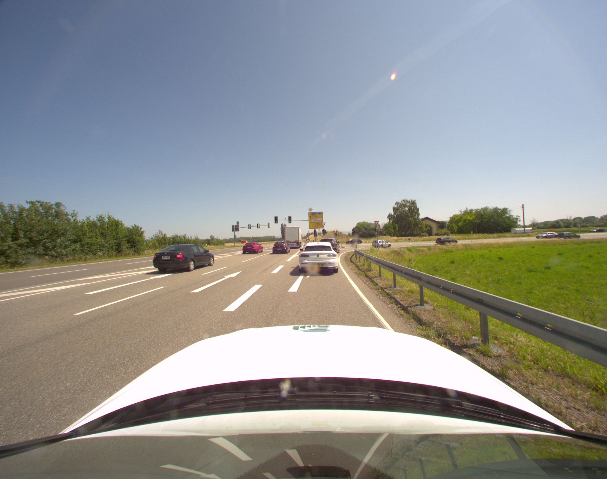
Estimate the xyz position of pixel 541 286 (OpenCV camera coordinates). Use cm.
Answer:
(1405, 274, 1319)

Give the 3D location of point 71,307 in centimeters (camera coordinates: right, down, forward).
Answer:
(-569, 163, 572)

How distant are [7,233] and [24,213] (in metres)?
2.05

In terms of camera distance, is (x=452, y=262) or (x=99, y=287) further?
(x=452, y=262)

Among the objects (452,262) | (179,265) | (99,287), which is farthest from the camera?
(452,262)

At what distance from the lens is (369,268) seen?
37.4ft

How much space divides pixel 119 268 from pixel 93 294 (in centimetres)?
938

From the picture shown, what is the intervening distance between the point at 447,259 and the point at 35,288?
112 ft

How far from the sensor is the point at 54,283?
9643 mm

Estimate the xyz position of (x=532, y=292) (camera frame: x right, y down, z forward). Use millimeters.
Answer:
(12564, 2835, 12252)

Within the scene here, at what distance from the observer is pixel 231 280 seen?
29.8ft

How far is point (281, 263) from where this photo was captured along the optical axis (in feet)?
49.5

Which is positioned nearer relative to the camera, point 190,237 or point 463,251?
point 463,251

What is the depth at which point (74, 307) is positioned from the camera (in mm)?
5728

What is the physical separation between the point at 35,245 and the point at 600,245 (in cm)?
7042

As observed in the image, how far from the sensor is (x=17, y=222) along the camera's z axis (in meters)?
17.7

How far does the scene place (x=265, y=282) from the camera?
8415 millimetres

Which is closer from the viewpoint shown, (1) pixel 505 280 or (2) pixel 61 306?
(2) pixel 61 306

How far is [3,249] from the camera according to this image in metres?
16.2

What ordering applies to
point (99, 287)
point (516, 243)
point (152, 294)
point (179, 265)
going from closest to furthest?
point (152, 294)
point (99, 287)
point (179, 265)
point (516, 243)

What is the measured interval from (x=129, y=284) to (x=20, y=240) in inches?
673

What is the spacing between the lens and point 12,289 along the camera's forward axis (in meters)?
8.45

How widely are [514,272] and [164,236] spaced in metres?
43.9
